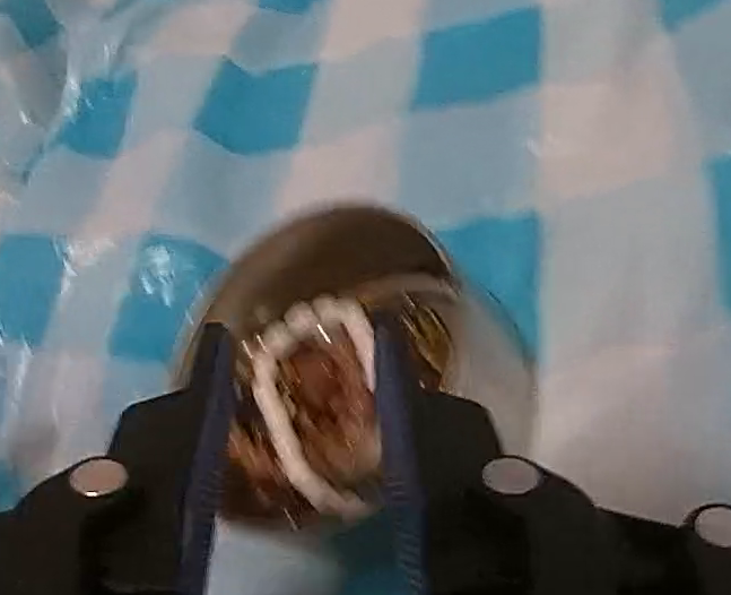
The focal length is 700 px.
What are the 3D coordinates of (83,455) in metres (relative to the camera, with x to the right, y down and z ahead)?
(-0.109, 0.065, 0.254)

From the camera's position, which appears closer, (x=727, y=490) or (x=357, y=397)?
(x=727, y=490)

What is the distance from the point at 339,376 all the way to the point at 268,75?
0.180m

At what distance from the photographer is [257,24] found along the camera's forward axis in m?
0.349

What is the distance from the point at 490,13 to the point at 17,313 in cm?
25.4

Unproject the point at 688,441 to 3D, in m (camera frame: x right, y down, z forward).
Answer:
(0.076, 0.036, 0.149)

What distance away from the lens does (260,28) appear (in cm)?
34.9

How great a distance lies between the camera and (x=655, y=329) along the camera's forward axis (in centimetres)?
17.6

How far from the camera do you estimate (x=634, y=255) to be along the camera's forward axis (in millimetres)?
190

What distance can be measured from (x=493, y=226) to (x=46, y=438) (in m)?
0.197

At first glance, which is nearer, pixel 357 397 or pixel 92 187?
pixel 357 397

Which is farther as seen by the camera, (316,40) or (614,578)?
(316,40)

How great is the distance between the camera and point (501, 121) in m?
0.245

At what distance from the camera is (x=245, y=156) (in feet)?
1.001

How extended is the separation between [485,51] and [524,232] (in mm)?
96

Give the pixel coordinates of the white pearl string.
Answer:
(292, 438)

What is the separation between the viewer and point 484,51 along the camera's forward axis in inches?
10.64

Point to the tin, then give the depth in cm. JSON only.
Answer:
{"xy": [359, 240], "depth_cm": 20.7}

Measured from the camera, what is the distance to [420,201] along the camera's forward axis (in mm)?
244
